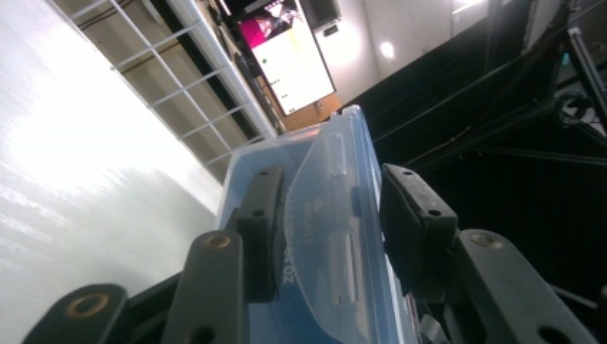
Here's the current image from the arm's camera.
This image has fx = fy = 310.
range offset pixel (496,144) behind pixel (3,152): 5 ft
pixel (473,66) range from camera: 6 ft
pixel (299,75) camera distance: 6 ft
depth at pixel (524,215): 5 ft
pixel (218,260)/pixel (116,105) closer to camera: Pixel (218,260)
